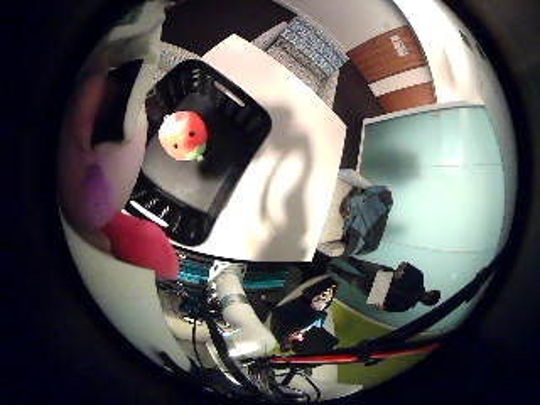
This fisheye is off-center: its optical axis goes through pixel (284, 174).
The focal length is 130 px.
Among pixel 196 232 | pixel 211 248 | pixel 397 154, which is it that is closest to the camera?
pixel 196 232

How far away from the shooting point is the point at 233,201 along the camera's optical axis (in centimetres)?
37.7

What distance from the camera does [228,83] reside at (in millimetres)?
247

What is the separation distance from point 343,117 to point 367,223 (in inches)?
76.18

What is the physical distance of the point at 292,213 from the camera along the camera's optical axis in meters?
0.498

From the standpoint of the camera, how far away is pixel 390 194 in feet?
3.867

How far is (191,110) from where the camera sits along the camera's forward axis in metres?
0.301

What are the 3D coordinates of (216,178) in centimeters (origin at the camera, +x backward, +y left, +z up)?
(-34.7, 20.4, -1.9)

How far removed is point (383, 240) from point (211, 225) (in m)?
2.233

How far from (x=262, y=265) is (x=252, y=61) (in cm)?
86.0

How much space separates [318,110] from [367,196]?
1.178 meters

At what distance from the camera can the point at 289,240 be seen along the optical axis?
1.594ft

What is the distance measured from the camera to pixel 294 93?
51.9 cm

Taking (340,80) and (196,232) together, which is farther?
(340,80)

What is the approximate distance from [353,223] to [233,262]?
1270mm

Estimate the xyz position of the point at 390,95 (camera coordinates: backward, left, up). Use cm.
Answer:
(-309.9, -366.8, 265.8)

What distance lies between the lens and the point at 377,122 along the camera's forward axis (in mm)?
2268

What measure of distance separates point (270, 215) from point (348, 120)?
258.1 centimetres

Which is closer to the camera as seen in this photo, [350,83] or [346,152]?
[346,152]

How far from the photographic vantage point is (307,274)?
1.484 m

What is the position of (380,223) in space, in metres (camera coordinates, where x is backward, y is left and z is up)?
(-1.116, -1.045, -0.571)

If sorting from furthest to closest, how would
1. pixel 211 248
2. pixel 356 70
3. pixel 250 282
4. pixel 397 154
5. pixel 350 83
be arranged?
pixel 356 70, pixel 350 83, pixel 397 154, pixel 250 282, pixel 211 248
